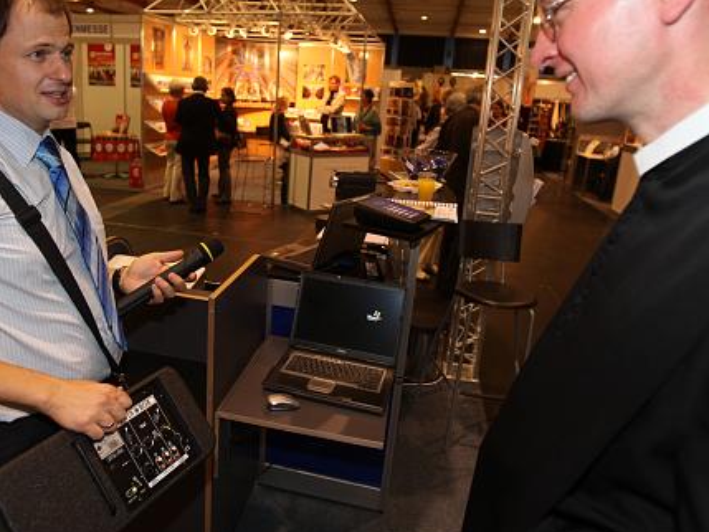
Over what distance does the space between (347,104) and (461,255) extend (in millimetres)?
9346

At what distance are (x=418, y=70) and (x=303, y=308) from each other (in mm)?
18746

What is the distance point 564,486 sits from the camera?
76cm

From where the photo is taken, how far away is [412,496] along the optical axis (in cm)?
261

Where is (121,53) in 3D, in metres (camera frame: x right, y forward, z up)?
(-4.57, 9.90, 4.15)

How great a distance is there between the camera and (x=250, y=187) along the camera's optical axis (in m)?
9.35

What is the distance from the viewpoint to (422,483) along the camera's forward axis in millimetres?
2713

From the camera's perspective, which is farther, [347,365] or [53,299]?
[347,365]

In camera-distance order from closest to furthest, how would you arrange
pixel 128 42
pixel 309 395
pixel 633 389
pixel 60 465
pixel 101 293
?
pixel 633 389, pixel 60 465, pixel 101 293, pixel 309 395, pixel 128 42

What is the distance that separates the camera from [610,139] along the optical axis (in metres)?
9.80

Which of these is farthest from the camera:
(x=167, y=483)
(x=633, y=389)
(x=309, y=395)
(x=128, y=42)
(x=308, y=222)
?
(x=128, y=42)

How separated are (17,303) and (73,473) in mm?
374

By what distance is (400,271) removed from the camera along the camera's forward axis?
2.43 meters

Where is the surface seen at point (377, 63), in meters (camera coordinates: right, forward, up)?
(0.47, 11.92, 4.53)

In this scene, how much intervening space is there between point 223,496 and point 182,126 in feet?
19.2

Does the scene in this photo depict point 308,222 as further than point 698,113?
Yes

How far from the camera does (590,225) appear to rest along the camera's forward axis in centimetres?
846

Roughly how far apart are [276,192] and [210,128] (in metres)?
1.83

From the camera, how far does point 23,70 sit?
3.33 ft

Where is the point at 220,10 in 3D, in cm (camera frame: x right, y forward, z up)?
(-227, 864, 429)

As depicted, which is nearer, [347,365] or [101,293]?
[101,293]

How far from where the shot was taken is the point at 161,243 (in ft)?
18.8

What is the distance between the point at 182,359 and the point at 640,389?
1.37 m
